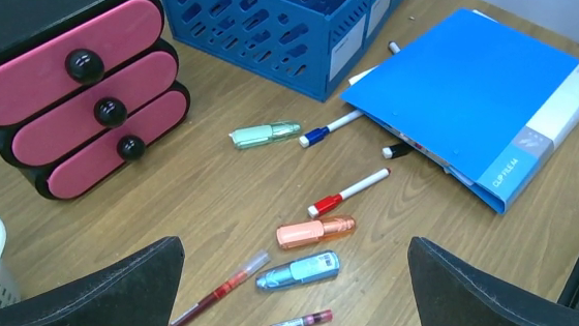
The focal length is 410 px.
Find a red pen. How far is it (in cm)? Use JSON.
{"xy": [262, 258], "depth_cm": 41.9}
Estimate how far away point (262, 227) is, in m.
0.445
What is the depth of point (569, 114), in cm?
51.4
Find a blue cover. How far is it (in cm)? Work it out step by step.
Position in the image: (464, 88)
Edge pixels: (411, 43), (553, 146)
Apparent size = √((553 - 411)² + (146 - 43)²) = 175 px
Physical size ≈ 23.2 cm
Distance from the camera = focal length × physical size / apparent size = 410 × 23.2 / 175 = 54.4 cm
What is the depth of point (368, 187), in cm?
47.6
